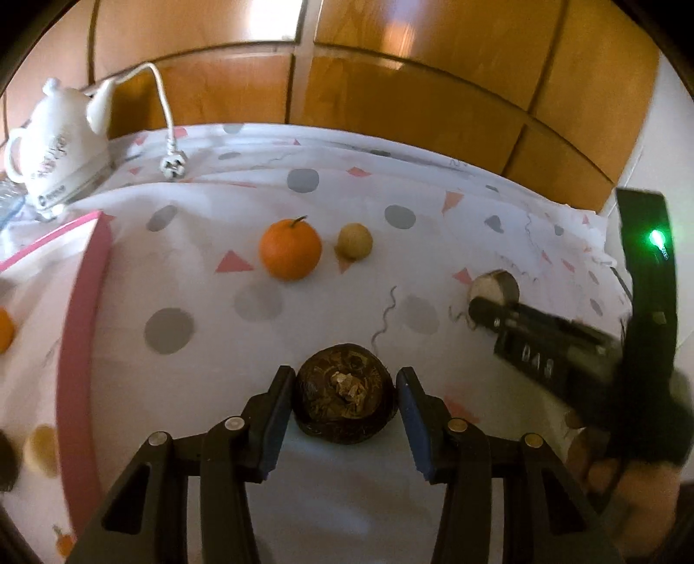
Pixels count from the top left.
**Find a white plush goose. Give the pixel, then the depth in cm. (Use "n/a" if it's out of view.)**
n/a

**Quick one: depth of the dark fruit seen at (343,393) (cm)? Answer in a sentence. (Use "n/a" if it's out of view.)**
The estimated depth of the dark fruit seen at (343,393) from the camera is 9.7 centimetres.

